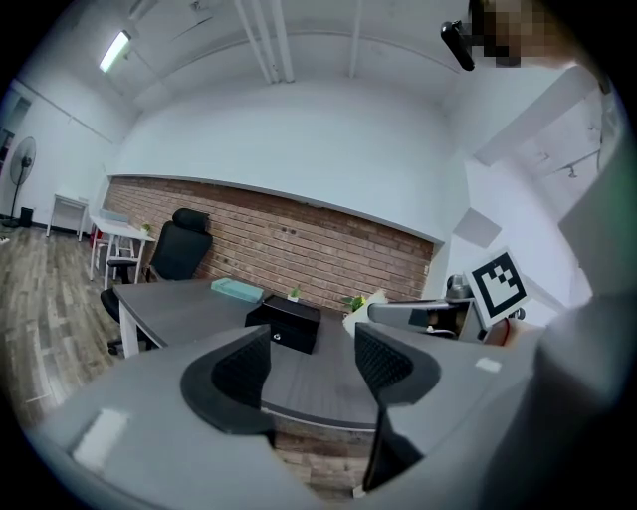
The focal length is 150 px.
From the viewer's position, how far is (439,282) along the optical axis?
0.857 metres

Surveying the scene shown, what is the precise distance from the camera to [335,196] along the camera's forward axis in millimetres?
935

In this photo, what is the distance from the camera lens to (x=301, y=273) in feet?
3.397

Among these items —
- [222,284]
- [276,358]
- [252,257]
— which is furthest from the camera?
[252,257]

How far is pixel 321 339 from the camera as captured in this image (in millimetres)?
543

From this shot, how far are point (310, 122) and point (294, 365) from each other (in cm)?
152.1

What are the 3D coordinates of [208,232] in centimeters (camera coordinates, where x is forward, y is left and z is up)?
(108.4, 90.9, 16.7)

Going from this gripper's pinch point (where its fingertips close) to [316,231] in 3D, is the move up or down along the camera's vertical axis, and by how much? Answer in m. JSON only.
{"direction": "up", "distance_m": 0.204}

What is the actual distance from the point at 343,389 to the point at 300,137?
1.420 m

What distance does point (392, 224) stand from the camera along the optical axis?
941 millimetres

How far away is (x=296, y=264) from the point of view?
41.01 inches

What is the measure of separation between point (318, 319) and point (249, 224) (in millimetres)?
873

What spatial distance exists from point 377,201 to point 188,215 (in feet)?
4.661

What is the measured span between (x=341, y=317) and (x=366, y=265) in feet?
1.293

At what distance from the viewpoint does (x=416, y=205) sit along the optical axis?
0.920 m

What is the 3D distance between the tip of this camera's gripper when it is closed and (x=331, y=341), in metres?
0.533

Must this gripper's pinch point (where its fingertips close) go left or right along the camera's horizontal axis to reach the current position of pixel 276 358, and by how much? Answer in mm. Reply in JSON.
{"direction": "left", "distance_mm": 124}

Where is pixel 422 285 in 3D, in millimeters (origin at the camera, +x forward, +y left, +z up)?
(999, -797, -250)

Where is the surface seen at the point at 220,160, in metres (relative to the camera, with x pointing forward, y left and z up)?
(0.992, 0.799, 0.754)

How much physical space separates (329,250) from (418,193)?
2.533ft

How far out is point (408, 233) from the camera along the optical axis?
1032 mm

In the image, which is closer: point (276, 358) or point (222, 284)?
point (276, 358)

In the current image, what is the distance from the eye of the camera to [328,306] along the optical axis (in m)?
1.011

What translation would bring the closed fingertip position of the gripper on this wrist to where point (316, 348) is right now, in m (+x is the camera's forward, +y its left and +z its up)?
(0.359, 0.015, -0.277)

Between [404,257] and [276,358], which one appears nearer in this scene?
[276,358]

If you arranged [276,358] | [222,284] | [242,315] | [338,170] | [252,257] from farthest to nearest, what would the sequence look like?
1. [252,257]
2. [338,170]
3. [222,284]
4. [242,315]
5. [276,358]
